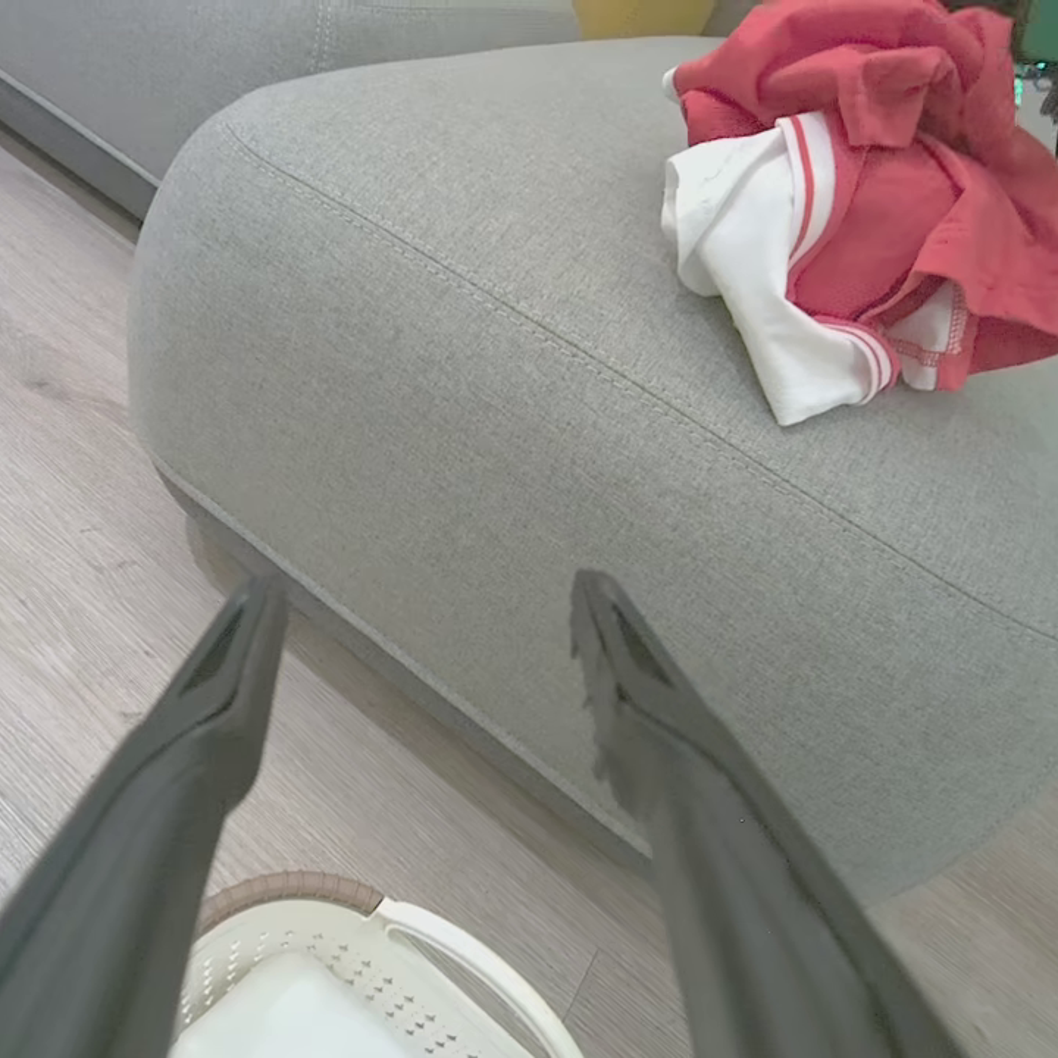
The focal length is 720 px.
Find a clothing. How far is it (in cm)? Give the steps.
Pixel: (879, 250)
Edge pixels: (668, 236), (1050, 155)
Apparent size = √((1050 − 668)² + (236 − 155)²) = 390 px
Actual size ≈ 15.6 cm
Depth = focal length × actual size ÷ apparent size = 720 × 15.6 ÷ 390 = 28.8 cm
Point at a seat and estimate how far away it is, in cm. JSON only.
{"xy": [542, 366], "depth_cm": 31.8}
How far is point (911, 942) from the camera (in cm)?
54.1
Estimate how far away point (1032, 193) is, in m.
0.28
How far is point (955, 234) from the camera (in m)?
0.27
